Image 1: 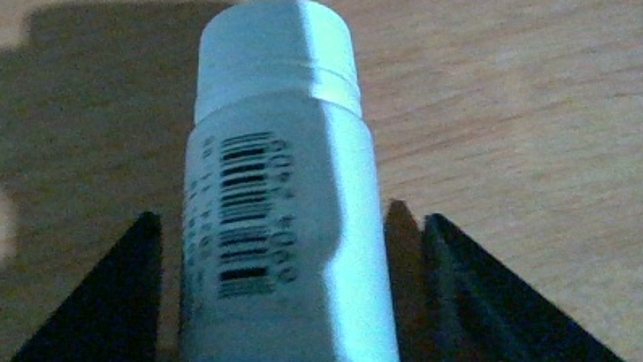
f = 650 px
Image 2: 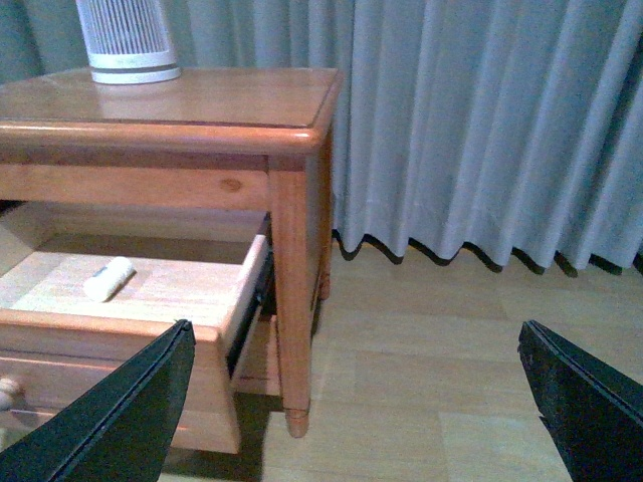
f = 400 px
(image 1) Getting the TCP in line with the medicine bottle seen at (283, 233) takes 0 centimetres left and 1 centimetre up.
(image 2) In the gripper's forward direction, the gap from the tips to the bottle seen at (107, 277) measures 29 centimetres.
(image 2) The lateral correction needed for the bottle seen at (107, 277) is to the left.
